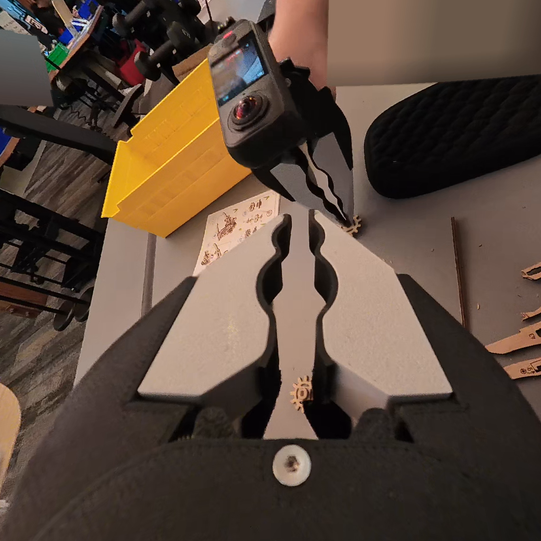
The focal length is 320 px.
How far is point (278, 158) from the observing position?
0.269m

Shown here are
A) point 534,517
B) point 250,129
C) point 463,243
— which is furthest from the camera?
point 463,243

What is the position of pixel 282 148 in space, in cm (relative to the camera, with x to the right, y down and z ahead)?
(0.8, -7.1, 17.8)

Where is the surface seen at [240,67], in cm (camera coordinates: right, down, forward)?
(-1.8, -12.9, 19.3)

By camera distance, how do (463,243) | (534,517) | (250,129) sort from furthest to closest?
1. (463,243)
2. (250,129)
3. (534,517)

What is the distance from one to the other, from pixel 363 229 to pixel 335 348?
0.881ft

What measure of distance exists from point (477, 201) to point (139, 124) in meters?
0.577

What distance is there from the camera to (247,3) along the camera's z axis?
92.2 cm

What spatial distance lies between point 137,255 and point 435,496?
62.6 cm

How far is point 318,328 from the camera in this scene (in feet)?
0.261

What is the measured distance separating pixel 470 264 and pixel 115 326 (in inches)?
20.46

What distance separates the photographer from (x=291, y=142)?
0.576 ft

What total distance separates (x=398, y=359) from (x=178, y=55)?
3.618 ft

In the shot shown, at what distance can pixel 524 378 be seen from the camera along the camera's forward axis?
0.199m

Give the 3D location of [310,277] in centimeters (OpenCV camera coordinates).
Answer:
(4.5, 0.6, 34.1)

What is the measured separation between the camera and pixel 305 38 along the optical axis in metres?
0.238

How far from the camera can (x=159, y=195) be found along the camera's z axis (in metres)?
0.487

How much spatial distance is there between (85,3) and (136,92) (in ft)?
11.966

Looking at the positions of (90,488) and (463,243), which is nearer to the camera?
(90,488)

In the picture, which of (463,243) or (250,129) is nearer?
(250,129)

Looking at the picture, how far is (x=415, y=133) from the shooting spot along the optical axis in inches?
11.89

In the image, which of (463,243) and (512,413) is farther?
(463,243)

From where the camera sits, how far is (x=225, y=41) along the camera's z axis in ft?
0.695
